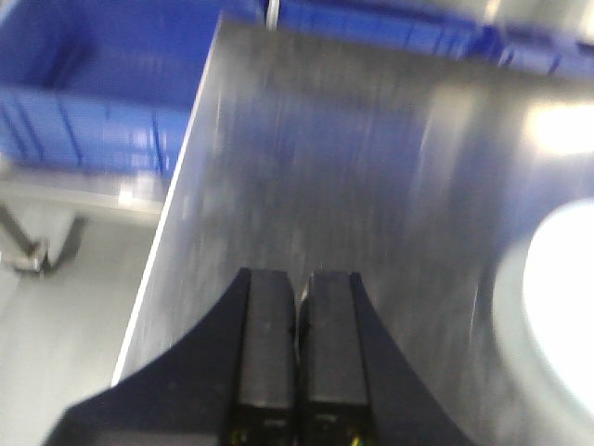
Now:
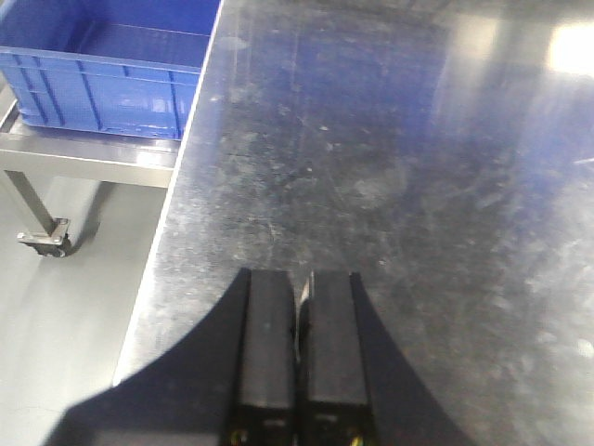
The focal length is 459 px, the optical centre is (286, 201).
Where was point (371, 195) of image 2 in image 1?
hidden
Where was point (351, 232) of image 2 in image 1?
hidden
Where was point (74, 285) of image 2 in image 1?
[52, 308]
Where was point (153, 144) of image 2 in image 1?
[135, 176]
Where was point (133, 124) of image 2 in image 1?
[114, 157]
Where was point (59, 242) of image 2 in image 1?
[38, 261]
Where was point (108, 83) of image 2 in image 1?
[89, 119]
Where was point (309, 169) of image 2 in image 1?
hidden
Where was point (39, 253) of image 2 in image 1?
[17, 273]
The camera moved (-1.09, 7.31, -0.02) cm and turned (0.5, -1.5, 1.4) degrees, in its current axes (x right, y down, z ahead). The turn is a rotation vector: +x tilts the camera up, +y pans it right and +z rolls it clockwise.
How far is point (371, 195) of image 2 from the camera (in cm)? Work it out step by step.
Same point in image 1: hidden, so can't triangulate
Depth by eye: about 29.6 cm
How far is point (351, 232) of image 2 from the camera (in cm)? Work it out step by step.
Same point in image 1: hidden, so can't triangulate
Depth by eye: about 27.8 cm
